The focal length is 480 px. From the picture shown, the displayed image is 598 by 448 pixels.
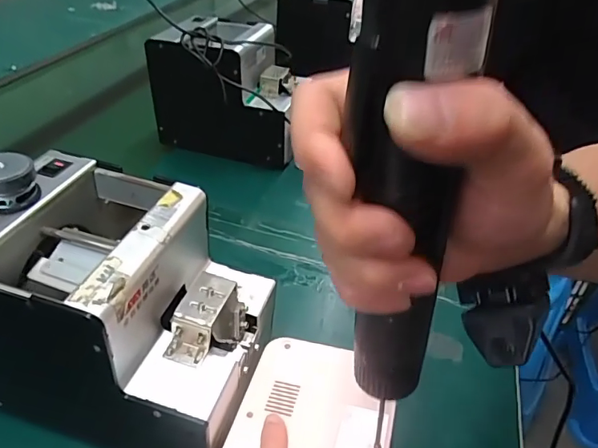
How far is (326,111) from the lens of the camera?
0.172 meters

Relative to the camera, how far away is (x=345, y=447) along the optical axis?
0.286 metres

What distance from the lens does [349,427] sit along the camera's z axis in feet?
0.973

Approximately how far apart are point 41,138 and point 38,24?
555mm

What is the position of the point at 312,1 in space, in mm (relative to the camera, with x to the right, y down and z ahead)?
(21, -363, 797)

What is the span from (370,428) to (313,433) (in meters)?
0.036

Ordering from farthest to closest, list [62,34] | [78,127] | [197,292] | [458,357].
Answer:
1. [62,34]
2. [78,127]
3. [458,357]
4. [197,292]

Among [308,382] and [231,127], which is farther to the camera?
[231,127]

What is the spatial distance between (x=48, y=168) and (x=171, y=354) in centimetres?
15.1

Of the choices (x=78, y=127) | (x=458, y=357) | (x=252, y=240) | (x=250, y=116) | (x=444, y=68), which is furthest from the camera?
(x=78, y=127)

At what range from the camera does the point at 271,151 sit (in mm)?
624

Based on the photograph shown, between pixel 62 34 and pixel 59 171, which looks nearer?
pixel 59 171

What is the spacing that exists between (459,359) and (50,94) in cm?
86.0

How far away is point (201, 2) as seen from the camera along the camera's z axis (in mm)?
1442

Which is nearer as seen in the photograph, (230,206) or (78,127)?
(230,206)

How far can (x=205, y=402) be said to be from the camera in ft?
0.905

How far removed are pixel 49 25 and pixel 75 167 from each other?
0.972 meters

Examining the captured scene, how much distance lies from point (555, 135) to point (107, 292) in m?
0.831

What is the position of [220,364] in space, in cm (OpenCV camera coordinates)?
(-4.9, 8.8, 29.8)

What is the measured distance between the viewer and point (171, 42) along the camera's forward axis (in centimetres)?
57.4

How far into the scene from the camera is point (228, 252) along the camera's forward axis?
1.619 feet

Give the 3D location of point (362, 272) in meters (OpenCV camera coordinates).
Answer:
(0.023, 0.018, 0.176)

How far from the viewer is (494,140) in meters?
0.135
